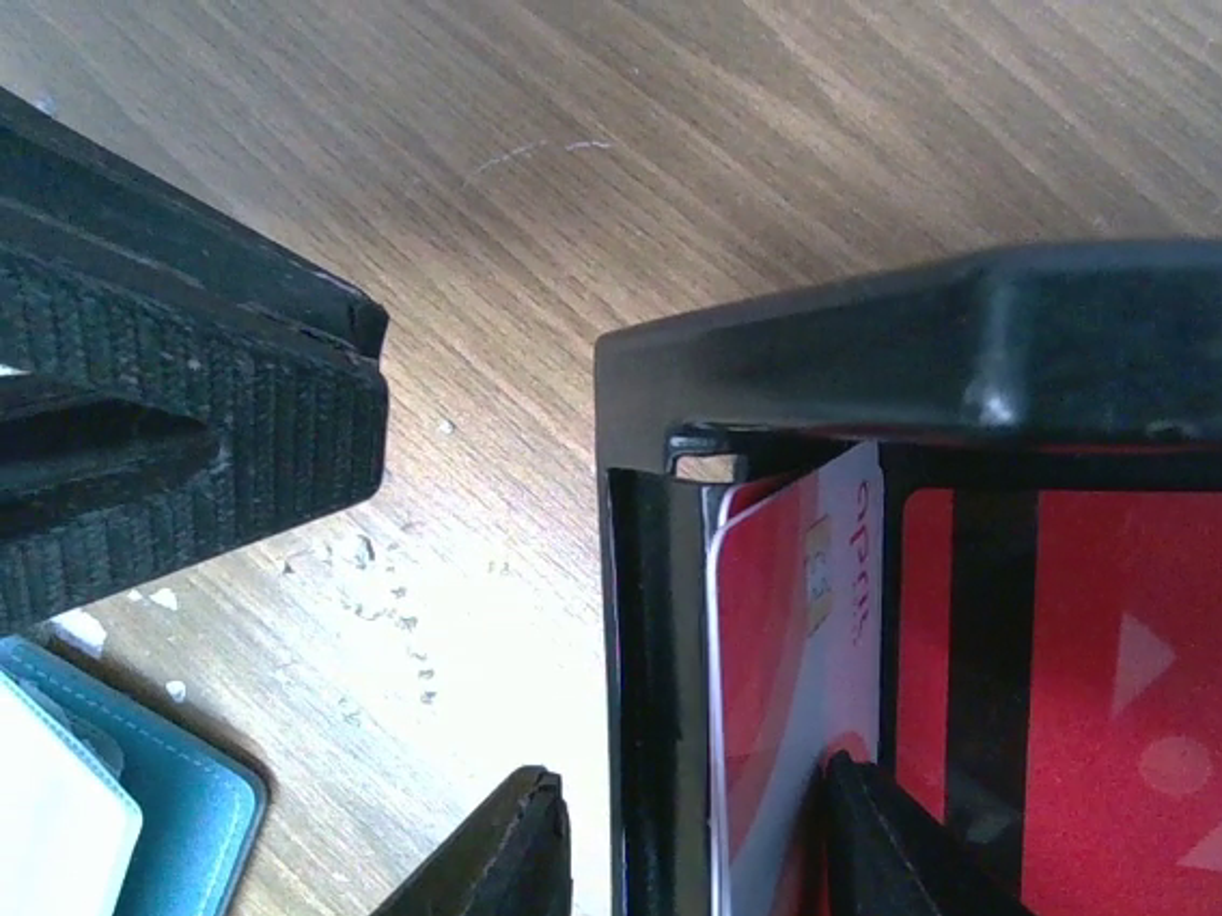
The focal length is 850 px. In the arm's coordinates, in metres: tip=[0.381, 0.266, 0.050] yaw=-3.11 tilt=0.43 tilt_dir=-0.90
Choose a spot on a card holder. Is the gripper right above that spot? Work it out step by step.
Card holder: pixel (203, 802)
Spot straight below the gripper: (697, 810)
Offset right in the picture ~ -0.105 m
Offset up in the picture ~ -0.026 m
Picture right, in the arm's axes = (cos(yaw), sin(yaw)) = (cos(-3.11), sin(-3.11)) = (-1.000, -0.032)
Picture up, in the arm's axes = (-sin(yaw), cos(yaw)) = (0.032, -1.000)
Move = offset right * picture right + offset up * picture up = -0.105 * (-1.000, -0.032) + (-0.026) * (0.032, -1.000) = (0.104, 0.029) m
Goal = tip + move = (0.381, 0.266) + (0.104, 0.029) = (0.485, 0.295) m
Length of the move = sqrt(0.104**2 + 0.029**2) = 0.108 m
Lined up (within 0.02 m)? 0.108 >= 0.02, so no
